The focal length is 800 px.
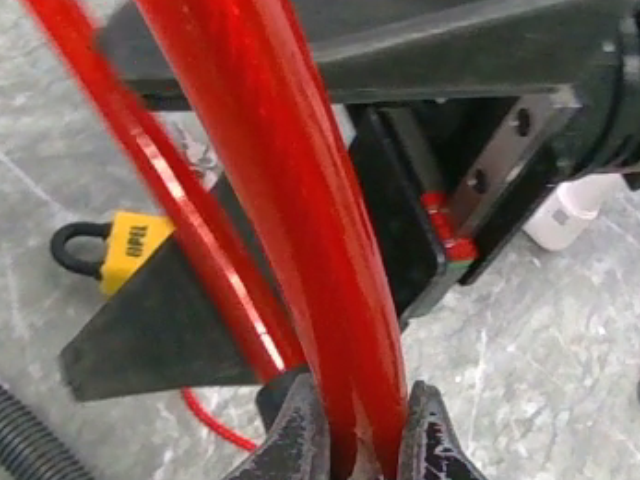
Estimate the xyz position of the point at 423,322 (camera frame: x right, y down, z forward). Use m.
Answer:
(0.066, 0.052, 0.494)

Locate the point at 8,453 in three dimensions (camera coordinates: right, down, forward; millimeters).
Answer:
(-133, 92, 353)

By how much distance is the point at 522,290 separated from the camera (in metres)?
0.543

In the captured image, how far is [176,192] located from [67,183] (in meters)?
0.286

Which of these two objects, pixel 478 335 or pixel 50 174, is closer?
pixel 50 174

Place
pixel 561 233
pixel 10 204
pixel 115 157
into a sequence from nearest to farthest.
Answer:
1. pixel 10 204
2. pixel 115 157
3. pixel 561 233

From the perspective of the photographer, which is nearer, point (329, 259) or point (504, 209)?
point (329, 259)

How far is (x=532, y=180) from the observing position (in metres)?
0.177

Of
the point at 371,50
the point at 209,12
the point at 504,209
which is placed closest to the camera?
the point at 209,12

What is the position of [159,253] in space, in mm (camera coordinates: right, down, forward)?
(-38, 4, 201)

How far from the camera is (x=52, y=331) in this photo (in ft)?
1.351

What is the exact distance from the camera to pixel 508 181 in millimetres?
176

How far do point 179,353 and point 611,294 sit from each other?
45.5 cm

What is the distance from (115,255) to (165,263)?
229mm

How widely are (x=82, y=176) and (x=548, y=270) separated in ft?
1.042

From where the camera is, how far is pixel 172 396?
0.412m

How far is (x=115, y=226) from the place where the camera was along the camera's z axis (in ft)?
1.410

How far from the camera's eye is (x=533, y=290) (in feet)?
1.792

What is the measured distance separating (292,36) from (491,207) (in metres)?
0.108

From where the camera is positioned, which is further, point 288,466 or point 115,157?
point 115,157

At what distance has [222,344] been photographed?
0.638 feet

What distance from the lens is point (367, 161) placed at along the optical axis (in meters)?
0.208

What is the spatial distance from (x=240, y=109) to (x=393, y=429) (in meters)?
0.050
